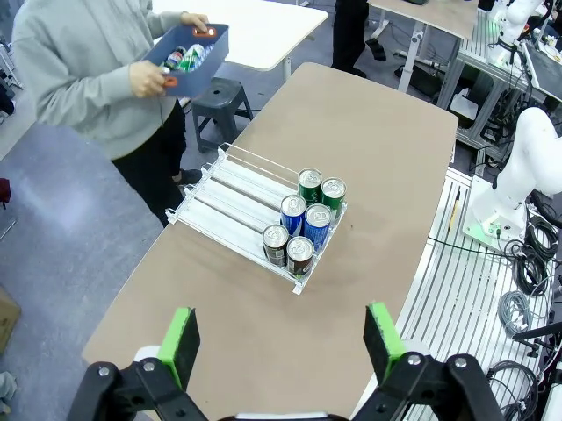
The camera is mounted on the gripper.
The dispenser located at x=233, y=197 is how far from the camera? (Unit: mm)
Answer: Looks like 798 mm.
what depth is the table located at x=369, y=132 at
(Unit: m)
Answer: It's 0.906 m away.
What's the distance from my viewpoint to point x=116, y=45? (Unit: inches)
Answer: The camera is 26.5 in from point x=116, y=45.
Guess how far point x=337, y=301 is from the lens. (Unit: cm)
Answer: Its depth is about 67.0 cm.
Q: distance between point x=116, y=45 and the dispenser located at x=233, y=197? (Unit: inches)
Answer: Just about 20.8 in.
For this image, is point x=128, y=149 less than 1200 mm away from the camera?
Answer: Yes.
